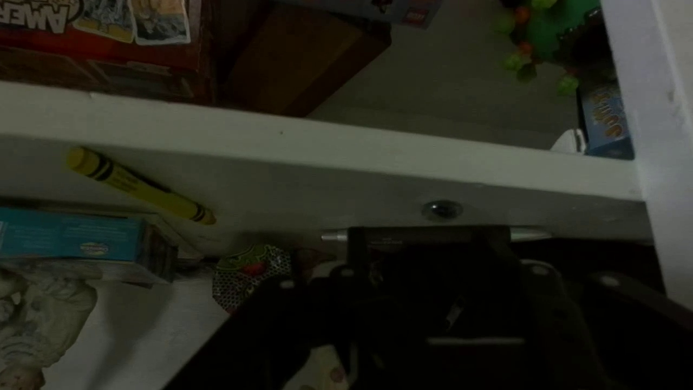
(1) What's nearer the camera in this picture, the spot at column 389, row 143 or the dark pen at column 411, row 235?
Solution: The spot at column 389, row 143.
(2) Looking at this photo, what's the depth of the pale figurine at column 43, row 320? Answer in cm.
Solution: Its depth is about 29.8 cm.
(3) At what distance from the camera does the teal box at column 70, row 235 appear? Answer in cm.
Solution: It's roughly 19.3 cm from the lens.
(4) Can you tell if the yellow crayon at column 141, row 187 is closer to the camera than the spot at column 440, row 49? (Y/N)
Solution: Y
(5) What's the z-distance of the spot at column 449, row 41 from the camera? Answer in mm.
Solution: 471 mm, roughly.
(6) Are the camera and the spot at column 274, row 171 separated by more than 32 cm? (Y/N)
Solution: N
